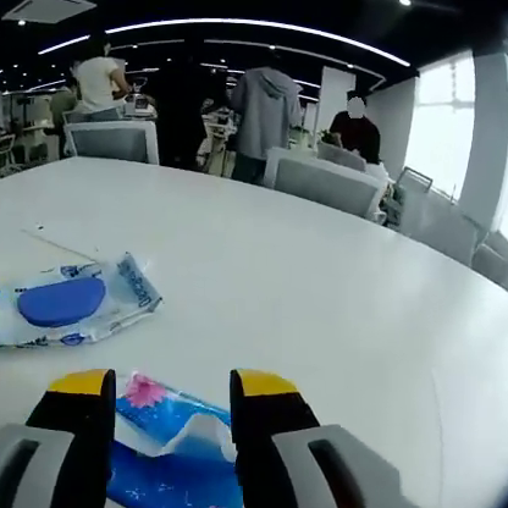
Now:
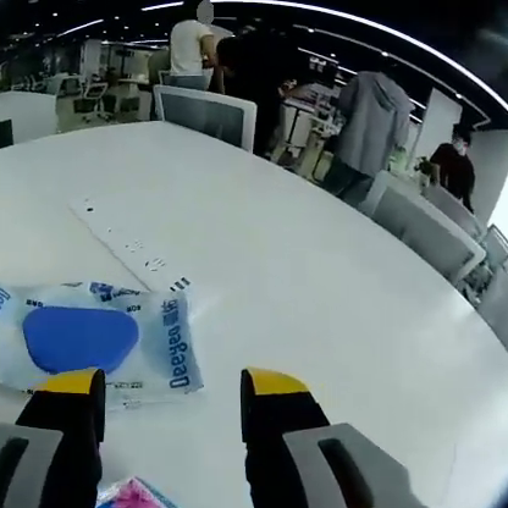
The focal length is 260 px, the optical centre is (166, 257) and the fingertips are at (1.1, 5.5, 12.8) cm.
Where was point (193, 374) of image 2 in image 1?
[152, 293]
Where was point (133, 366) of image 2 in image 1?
[108, 306]
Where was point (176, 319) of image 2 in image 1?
[129, 268]
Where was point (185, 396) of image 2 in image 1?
[152, 313]
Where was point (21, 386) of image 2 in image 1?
[27, 342]
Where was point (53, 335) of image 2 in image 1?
[42, 305]
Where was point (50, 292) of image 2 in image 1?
[31, 279]
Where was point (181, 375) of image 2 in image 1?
[144, 297]
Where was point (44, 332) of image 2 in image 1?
[34, 305]
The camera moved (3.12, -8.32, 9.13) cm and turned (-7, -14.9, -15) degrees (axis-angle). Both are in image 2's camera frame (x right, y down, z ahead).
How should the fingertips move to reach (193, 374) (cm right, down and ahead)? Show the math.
In image 1: (152, 293)
Lens distortion: too large to triangulate
Depth ≈ 19.1 cm
Right of the camera ≈ 2.1 cm
Down from the camera ≈ 9.3 cm
From the fingertips = (right, down, depth) − fingertips = (2.1, 9.3, 19.1) − (1.1, 5.5, 12.8) = (1.0, 3.8, 6.3) cm
Would closing now pinch that exact spot? no
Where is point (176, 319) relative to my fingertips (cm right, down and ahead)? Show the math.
In image 1: (129, 268)
Lens distortion: small
Corrected for the turn = (129, 268) rotated by (7, 14.9, 15) degrees = (199, 235)
Parallax in y = 235 − 319 = -84 px
Pixels from centre = 235 − 257 = -22 px
Depth = (focal length × move down − pixels from centre × move ahead) / parallax = (260 × (-8.32) − (-22) × 9.13) / (-84) = (-2163.2 − (-200.86)) / (-84) = -1962.34 / (-84) = 23.4 cm
Right of the camera = (x − centre x) × depth / focal length = (176 − 166) × 23.4 / 260 = 0.9 cm
Down from the camera = (y − centre y) × depth / focal length = (319 − 257) × 23.4 / 260 = 5.6 cm
From the fingertips = (right, down, depth) − fingertips = (0.9, 5.6, 23.4) − (1.1, 5.5, 12.8) = (-0.2, 0.1, 10.6) cm
Would closing now pinch that exact spot? no
